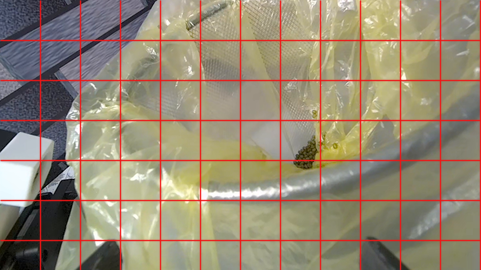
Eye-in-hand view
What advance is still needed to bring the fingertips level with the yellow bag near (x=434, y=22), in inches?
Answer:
Approx. 4.8 in
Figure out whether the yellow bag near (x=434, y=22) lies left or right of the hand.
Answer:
Right
